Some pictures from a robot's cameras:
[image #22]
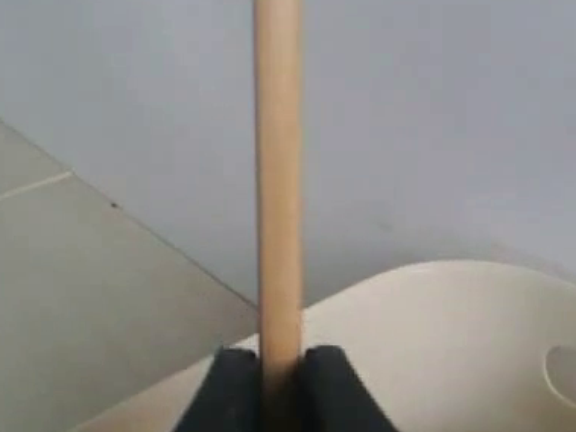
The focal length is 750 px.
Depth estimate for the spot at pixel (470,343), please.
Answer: 320 millimetres
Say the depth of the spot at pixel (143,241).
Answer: 664 millimetres
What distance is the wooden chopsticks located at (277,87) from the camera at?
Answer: 102 millimetres
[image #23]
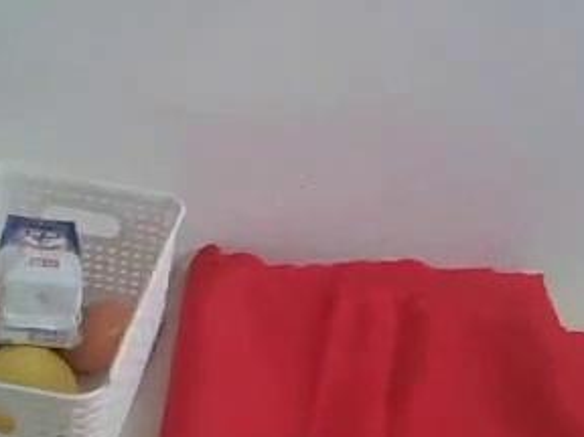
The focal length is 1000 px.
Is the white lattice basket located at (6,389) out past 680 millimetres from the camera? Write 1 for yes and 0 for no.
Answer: 0
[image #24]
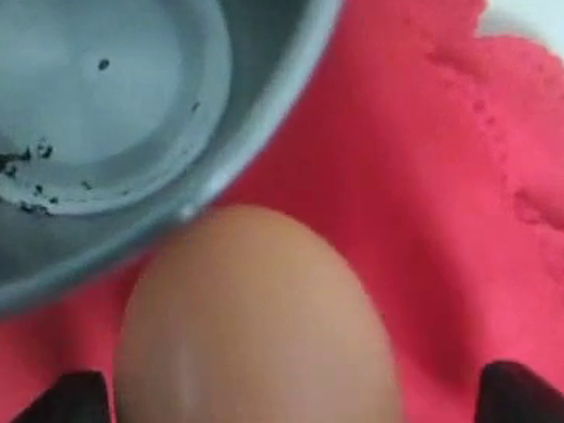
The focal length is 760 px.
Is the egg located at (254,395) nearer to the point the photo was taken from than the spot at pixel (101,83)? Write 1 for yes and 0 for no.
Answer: 1
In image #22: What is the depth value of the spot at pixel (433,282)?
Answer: 314 millimetres
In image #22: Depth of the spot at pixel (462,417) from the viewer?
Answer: 331 millimetres
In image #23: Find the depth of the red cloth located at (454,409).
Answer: 626 millimetres
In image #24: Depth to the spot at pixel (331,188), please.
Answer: 137 millimetres
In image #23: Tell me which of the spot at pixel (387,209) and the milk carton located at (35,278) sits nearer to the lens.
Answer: The milk carton located at (35,278)
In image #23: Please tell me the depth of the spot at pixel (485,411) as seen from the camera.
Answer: 628 millimetres
